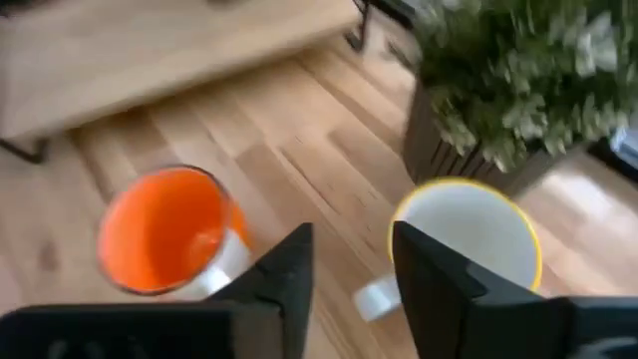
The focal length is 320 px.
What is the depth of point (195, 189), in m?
0.239
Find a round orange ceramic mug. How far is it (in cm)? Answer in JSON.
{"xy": [173, 252], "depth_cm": 27.0}
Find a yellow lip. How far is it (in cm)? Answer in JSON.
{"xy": [429, 185], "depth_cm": 20.8}
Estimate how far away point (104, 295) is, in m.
0.291
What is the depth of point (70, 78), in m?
0.353
